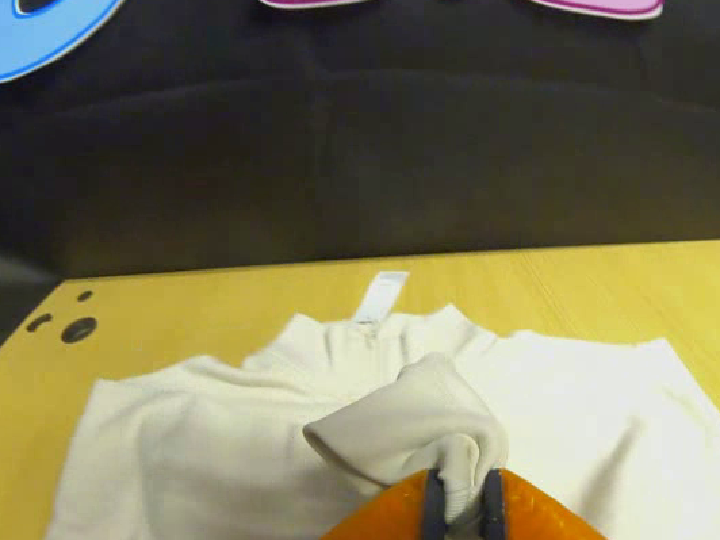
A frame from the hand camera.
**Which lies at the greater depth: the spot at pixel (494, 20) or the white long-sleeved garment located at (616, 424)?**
the spot at pixel (494, 20)

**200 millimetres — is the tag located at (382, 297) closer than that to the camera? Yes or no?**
no

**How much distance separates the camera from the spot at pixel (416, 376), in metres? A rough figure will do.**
0.18 metres

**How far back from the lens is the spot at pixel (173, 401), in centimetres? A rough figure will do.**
31 centimetres

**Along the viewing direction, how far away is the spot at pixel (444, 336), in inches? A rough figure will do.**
14 inches

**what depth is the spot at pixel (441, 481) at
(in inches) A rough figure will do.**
5 inches

